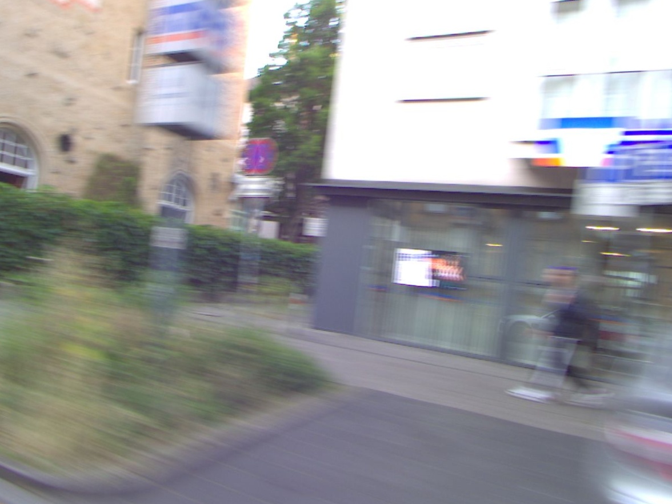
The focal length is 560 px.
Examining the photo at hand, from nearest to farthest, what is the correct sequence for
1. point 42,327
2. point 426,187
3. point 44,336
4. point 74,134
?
1. point 44,336
2. point 42,327
3. point 426,187
4. point 74,134

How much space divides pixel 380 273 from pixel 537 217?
491cm

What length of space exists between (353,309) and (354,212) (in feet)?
6.43

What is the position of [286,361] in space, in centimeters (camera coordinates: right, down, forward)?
(-58, 121, 642)

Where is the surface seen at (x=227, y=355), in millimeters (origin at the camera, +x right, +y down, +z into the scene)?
(-1235, 1129, 6290)

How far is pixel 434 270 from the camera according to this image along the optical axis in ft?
37.0

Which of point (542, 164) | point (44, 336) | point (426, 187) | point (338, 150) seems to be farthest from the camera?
point (338, 150)

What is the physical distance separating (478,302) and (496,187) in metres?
2.10

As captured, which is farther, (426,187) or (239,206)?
(239,206)

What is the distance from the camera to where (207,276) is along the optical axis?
15714 millimetres

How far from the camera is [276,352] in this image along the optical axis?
656cm

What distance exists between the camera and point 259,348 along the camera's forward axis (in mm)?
6448

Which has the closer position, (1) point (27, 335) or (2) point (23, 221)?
(1) point (27, 335)

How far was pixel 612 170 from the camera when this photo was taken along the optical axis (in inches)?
279

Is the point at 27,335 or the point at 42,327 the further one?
the point at 42,327

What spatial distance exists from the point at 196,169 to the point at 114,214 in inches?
272

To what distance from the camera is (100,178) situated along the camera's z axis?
15867 mm

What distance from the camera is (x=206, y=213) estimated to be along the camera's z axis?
64.7 ft

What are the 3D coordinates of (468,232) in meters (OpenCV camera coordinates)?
(2.57, -0.36, 11.27)

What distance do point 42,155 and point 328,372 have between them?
11169 millimetres

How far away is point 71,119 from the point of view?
1493 centimetres

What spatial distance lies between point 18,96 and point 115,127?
10.2ft

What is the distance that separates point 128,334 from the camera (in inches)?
231
